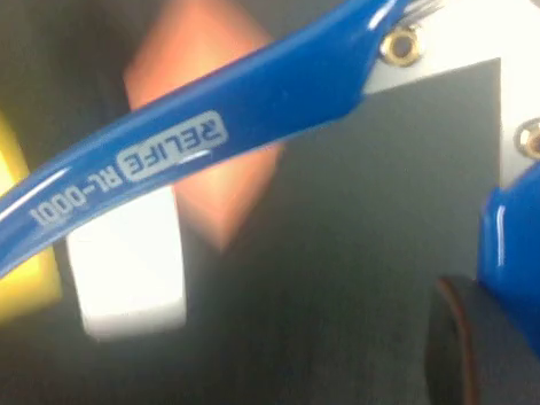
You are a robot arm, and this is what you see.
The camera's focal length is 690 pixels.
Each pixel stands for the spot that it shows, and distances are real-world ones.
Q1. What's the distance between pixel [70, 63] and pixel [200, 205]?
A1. 74 mm.

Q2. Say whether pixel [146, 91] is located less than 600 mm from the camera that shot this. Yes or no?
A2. Yes.

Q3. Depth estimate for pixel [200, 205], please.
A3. 257 mm.

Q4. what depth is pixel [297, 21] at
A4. 280 mm.

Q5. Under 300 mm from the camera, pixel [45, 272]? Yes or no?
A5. Yes.

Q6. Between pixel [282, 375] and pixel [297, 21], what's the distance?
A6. 139 mm.

